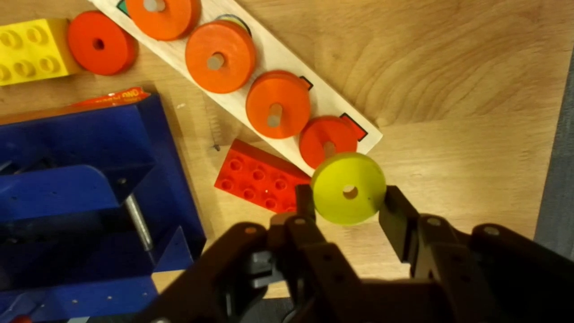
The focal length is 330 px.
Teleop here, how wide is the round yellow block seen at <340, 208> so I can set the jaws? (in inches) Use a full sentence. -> Measured across, the round yellow block seen at <340, 208> comes to 1.4 inches.
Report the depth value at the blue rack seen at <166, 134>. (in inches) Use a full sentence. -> The z-distance from the camera to the blue rack seen at <166, 134> is 8.7 inches.
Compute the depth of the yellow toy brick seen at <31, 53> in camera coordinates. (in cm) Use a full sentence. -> The yellow toy brick seen at <31, 53> appears at a camera distance of 19.3 centimetres.
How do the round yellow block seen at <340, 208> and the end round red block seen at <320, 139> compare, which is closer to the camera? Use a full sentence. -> The round yellow block seen at <340, 208> and the end round red block seen at <320, 139> differ in depth, and the closer of them is the round yellow block.
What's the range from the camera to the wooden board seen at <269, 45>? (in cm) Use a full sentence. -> The camera sees the wooden board seen at <269, 45> at a depth of 19.3 centimetres.
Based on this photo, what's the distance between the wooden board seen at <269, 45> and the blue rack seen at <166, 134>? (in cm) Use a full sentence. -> In the real scene, the wooden board seen at <269, 45> and the blue rack seen at <166, 134> are separated by 9.1 centimetres, point to point.
